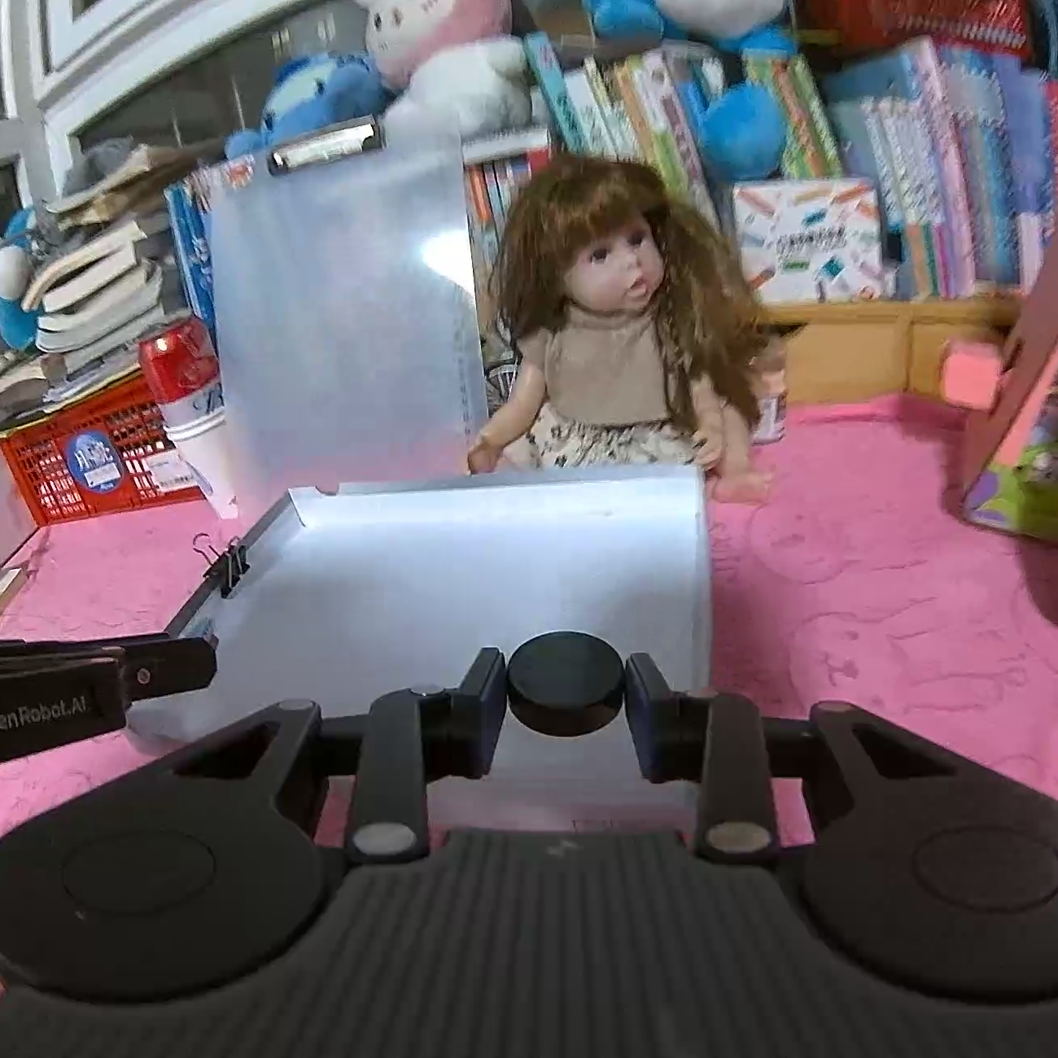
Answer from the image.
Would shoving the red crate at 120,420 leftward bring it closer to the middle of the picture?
no
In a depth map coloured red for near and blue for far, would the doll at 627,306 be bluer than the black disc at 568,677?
yes
